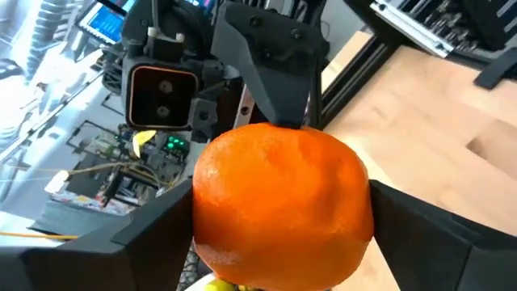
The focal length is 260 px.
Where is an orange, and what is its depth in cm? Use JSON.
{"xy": [282, 201], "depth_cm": 8.4}
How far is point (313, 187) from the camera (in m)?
0.085
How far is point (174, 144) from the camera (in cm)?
498.3
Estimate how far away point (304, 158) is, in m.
0.090
